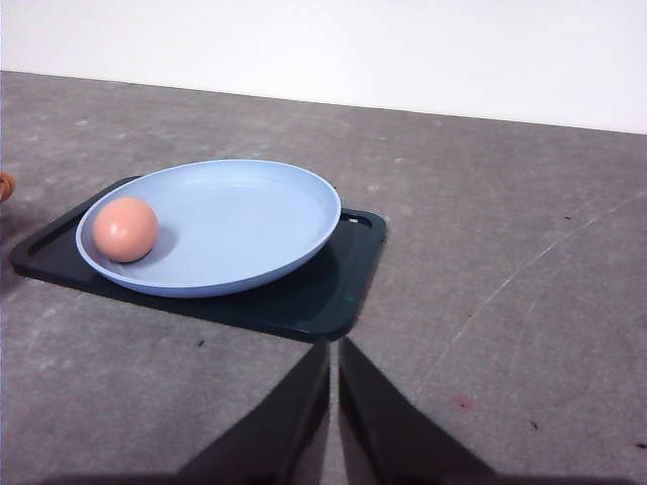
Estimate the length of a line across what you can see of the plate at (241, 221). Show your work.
Actual span ≈ 18.9 cm
Edge pixels: (77, 247), (340, 210)
Span in pixels = √((340 − 77)² + (247 − 210)²) = 266 px
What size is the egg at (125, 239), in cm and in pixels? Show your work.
Actual span ≈ 5.0 cm
Edge pixels: (125, 197), (125, 262)
Span in pixels = 262 − 197 = 65 px
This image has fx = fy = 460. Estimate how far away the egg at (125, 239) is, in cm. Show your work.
Depth = focal length × actual span / span in pixels = 460 × 5.0 / 65 = 35.4 cm
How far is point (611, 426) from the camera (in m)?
0.245
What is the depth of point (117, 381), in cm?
26.1
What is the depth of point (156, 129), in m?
0.608
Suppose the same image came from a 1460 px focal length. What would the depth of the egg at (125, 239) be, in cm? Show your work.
Depth = focal length × actual span / span in pixels = 1460 × 5.0 / 65 = 112.3 cm
